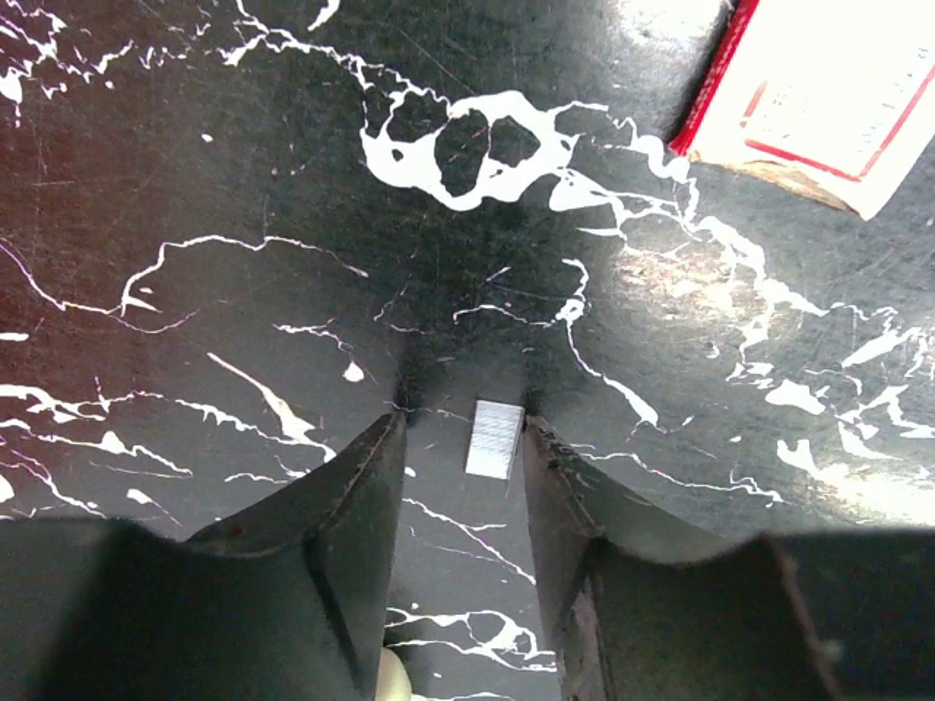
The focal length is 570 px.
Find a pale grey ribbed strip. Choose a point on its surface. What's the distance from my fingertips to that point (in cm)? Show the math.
Where the fingertips would meet: pixel (462, 429), depth ≈ 14.9 cm
Pale grey ribbed strip: pixel (498, 422), depth ≈ 15.2 cm
Ahead = object depth - fingertip depth = 15.2 - 14.9 = 0.3 cm
Right of the fingertips ≈ 1.0 cm
Down from the fingertips ≈ -0.1 cm
Straight-line distance = √(ahead² + right² + down²) = √(0.3² + 1.0² + (-0.1)²) = 1.0 cm
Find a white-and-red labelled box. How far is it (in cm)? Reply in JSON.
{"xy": [815, 101], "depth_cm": 9.9}
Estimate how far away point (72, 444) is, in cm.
17.2
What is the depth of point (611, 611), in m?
0.063
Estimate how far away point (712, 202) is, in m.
0.119
